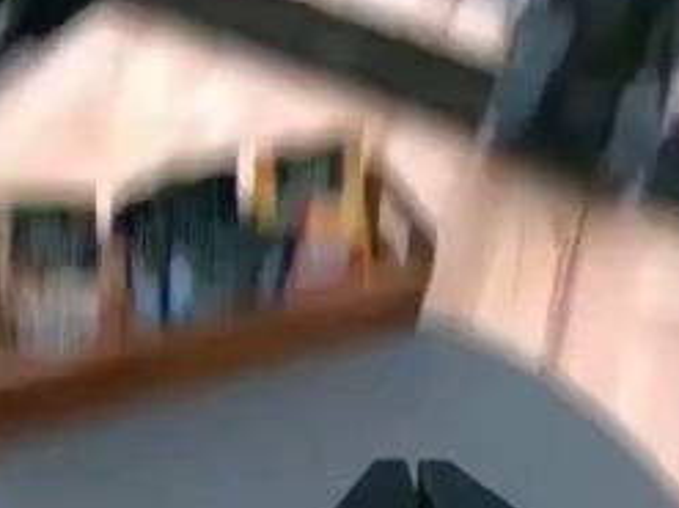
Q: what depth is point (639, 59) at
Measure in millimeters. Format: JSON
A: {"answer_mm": 570}
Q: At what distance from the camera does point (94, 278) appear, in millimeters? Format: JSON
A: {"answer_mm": 420}
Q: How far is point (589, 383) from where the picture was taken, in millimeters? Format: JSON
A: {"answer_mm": 508}
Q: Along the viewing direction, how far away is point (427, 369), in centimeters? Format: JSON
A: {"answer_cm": 49.0}
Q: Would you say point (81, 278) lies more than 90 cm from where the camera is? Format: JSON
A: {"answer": false}
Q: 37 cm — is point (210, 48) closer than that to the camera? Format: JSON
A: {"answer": false}
